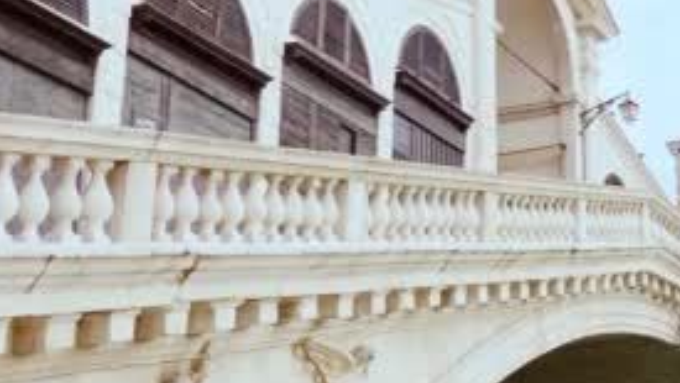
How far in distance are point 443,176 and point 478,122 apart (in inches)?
200

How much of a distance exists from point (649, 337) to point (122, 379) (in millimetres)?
8740

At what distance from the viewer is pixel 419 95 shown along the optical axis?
12518 mm

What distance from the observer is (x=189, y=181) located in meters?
6.20

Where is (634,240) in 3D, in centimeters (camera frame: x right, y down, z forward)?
(301, 51, 1226)

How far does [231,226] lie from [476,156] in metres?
7.51

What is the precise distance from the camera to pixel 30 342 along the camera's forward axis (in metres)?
5.48

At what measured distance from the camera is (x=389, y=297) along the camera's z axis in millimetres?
8009

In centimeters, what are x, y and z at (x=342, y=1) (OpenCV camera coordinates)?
(3, -178, 1142)

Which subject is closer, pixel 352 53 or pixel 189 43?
pixel 189 43

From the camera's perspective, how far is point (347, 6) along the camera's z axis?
1147 cm

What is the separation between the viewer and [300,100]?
10683 millimetres

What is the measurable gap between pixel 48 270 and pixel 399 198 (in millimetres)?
3320

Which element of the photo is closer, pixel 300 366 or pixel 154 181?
pixel 154 181

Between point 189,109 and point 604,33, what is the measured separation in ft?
30.7

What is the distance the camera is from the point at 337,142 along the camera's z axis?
1128 centimetres

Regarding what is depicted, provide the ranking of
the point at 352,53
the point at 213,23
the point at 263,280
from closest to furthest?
the point at 263,280 → the point at 213,23 → the point at 352,53

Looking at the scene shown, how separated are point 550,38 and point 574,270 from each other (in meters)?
6.48

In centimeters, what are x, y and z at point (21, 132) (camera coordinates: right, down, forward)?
(-131, -25, 525)

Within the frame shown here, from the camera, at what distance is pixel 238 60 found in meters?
9.82

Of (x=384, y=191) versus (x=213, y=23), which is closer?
(x=384, y=191)

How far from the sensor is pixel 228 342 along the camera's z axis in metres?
6.78

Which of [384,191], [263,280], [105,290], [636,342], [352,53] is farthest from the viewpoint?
[636,342]
